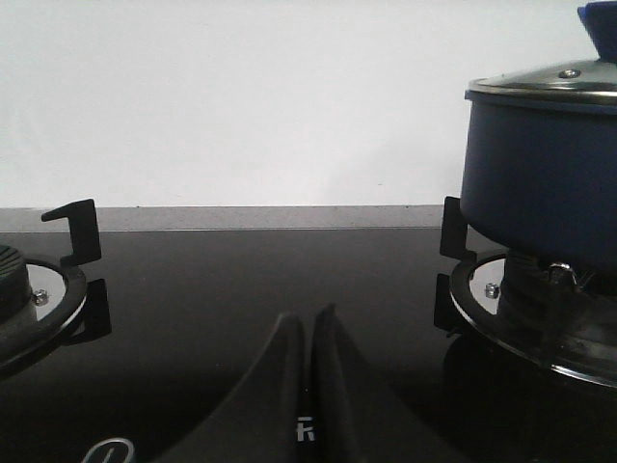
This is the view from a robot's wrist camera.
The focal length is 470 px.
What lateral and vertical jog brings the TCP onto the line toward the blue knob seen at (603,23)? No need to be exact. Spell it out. Right: seventeen centimetres, up: eight centimetres
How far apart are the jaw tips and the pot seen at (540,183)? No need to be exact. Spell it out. Nineteen centimetres
